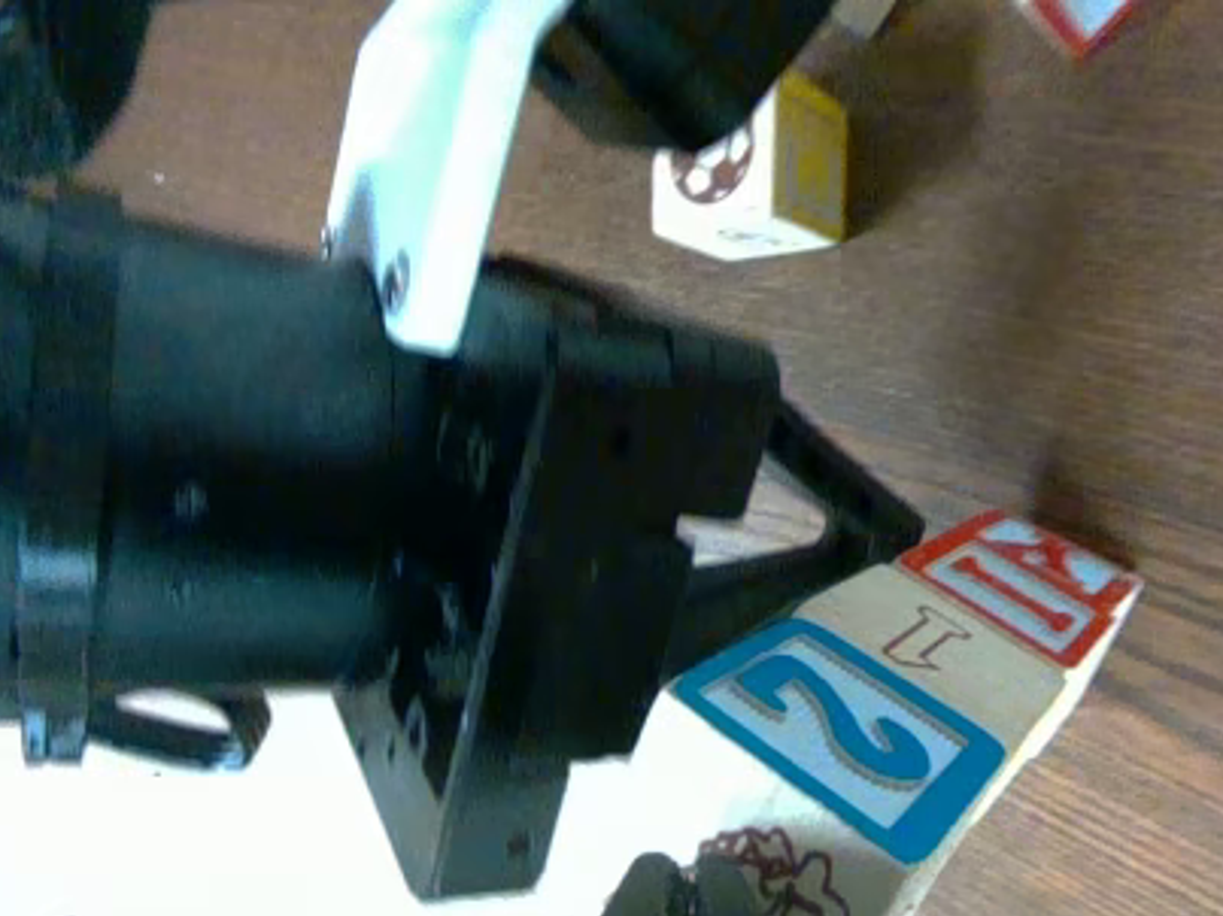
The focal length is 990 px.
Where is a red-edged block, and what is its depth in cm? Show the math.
Pixel: (1042, 589)
Opposite edges: (948, 531), (1107, 626)
Size in pixels = sqrt((1107 - 948)^2 + (626 - 531)^2) = 185 px
Real size: about 3.2 cm
Depth = focal length * real size / size in pixels = 990 * 3.2 / 185 = 17.1 cm
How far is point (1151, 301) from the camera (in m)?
0.184
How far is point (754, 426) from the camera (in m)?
0.105
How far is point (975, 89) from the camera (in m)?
0.202
